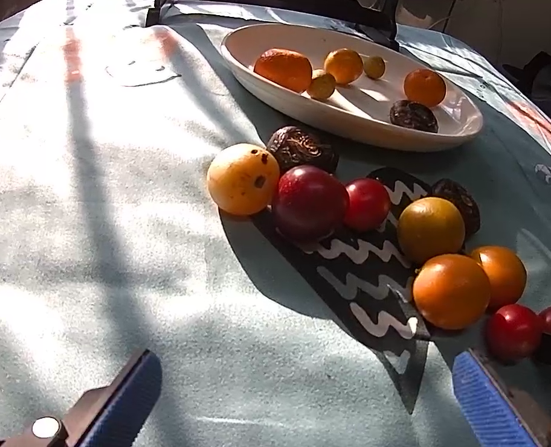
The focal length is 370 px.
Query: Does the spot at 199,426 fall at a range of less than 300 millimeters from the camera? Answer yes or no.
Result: yes
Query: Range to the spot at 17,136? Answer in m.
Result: 0.209 meters or so.
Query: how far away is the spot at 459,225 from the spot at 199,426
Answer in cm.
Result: I get 16.4 centimeters.
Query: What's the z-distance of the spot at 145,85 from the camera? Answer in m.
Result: It's about 0.287 meters away.
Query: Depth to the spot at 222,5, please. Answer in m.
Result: It's 0.538 meters away.
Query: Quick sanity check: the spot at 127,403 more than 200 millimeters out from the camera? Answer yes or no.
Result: no
